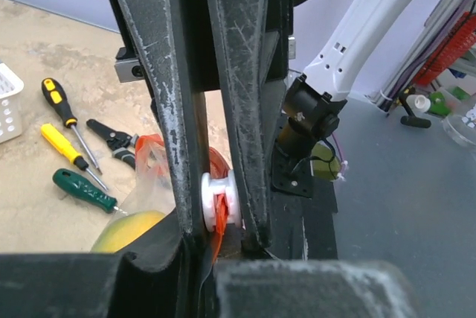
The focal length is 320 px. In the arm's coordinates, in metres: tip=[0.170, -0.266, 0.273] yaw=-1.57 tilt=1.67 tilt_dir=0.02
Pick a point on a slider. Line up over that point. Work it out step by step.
Slider: at (221, 202)
Going straight down, the gripper lands at: (206, 193)
Offset right in the image ≈ -0.006 m, ignoring height (the point only appears right of the landing spot because of the viewpoint)
Offset up in the image ≈ -0.044 m
Image right, in the arm's axes = (cos(yaw), sin(yaw)) = (cos(-1.57), sin(-1.57)) = (0.001, -1.000)
Image up, in the arm's axes = (-sin(yaw), cos(yaw)) = (1.000, 0.001)
Move = offset right × image right + offset up × image up = -0.006 × (0.001, -1.000) + (-0.044) × (1.000, 0.001) = (-0.044, 0.006) m
New position = tip + move = (0.170, -0.266) + (-0.044, 0.006) = (0.126, -0.260) m
Distance to move = √((-0.044)² + 0.006²) = 0.044 m
Already lined up (within 0.02 m)? 0.044 ≥ 0.02, so no
